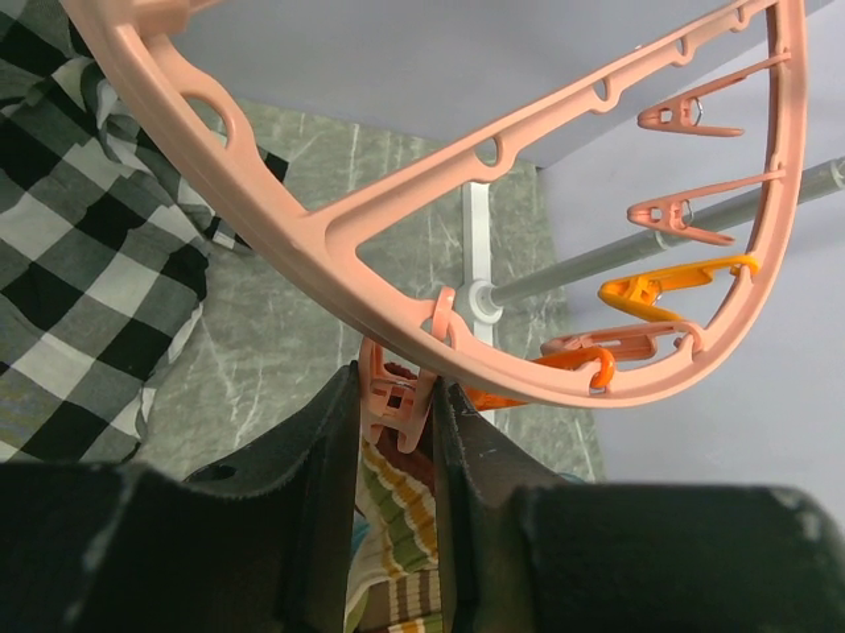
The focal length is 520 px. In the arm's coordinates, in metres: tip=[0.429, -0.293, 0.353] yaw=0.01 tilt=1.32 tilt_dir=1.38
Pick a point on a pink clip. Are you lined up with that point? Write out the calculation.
Pink clip: pixel (394, 394)
Spot straight below the gripper: (400, 381)
Error right in the picture ≈ -0.003 m
Error up in the picture ≈ -0.005 m
Picture right, in the arm's axes = (cos(yaw), sin(yaw)) = (cos(0.01), sin(0.01)) = (1.000, 0.010)
Picture up, in the arm's axes = (-sin(yaw), cos(yaw)) = (-0.010, 1.000)
Move = error right * picture right + error up * picture up = -0.003 * (1.000, 0.010) + (-0.005) * (-0.010, 1.000) = (-0.003, -0.005) m
Target = tip + move = (0.429, -0.293) + (-0.003, -0.005) = (0.426, -0.298) m
Distance to move = sqrt((-0.003)^2 + (-0.005)^2) = 0.006 m
Lined up (within 0.02 m)? 0.006 < 0.02, so yes
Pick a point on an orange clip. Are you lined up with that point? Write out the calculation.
Orange clip: pixel (635, 293)
Spot straight below the gripper: (400, 381)
Error right in the picture ≈ 0.121 m
Error up in the picture ≈ 0.058 m
Picture right, in the arm's axes = (cos(yaw), sin(yaw)) = (cos(0.01), sin(0.01)) = (1.000, 0.010)
Picture up, in the arm's axes = (-sin(yaw), cos(yaw)) = (-0.010, 1.000)
Move = error right * picture right + error up * picture up = 0.121 * (1.000, 0.010) + 0.058 * (-0.010, 1.000) = (0.120, 0.059) m
Target = tip + move = (0.429, -0.293) + (0.120, 0.059) = (0.549, -0.234) m
Distance to move = sqrt(0.120^2 + 0.059^2) = 0.134 m
Lined up (within 0.02 m)? 0.134 >= 0.02, so no
